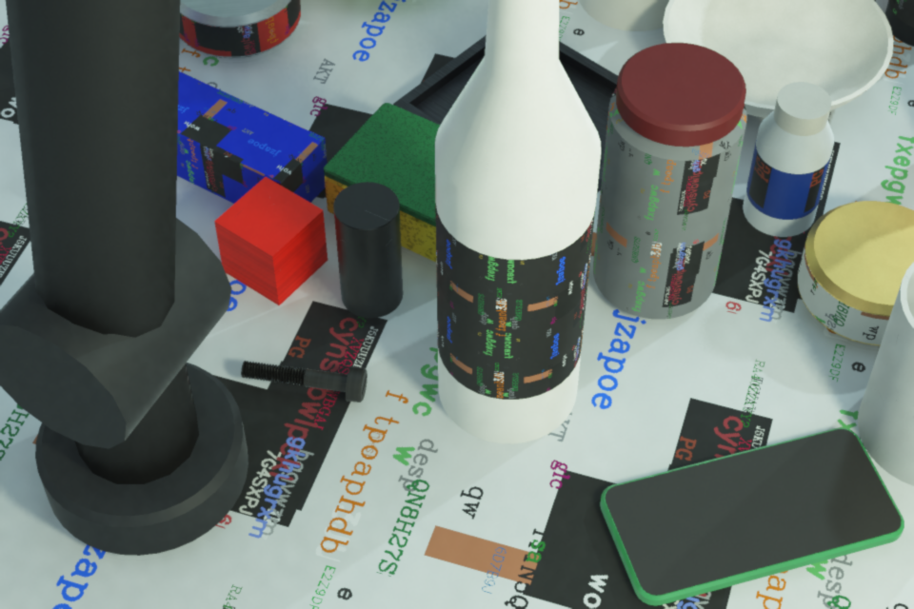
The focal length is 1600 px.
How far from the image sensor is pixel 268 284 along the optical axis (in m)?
0.906

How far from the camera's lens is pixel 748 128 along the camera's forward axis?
1.006 meters

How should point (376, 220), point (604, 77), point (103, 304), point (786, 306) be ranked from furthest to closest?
point (604, 77)
point (786, 306)
point (376, 220)
point (103, 304)

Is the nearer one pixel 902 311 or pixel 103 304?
pixel 103 304

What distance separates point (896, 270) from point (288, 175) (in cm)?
34.6

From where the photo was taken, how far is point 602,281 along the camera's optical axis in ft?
2.973

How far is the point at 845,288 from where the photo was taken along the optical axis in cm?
87.8

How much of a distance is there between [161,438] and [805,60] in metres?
0.506

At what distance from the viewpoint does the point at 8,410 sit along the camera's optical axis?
0.869 metres

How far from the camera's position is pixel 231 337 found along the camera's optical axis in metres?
0.901

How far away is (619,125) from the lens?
81.6cm

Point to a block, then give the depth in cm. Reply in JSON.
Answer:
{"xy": [271, 240], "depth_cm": 88.9}

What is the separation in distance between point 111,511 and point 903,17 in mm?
601

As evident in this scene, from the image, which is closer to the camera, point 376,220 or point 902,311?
point 902,311

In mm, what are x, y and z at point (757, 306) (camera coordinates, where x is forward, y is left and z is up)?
(915, -171, -1)

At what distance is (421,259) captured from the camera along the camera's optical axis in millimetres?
937

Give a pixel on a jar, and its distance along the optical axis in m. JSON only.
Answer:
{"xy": [667, 179], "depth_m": 0.814}

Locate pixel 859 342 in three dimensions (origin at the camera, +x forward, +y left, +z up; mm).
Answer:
(893, -224, -21)

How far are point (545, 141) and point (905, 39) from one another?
45.0 cm
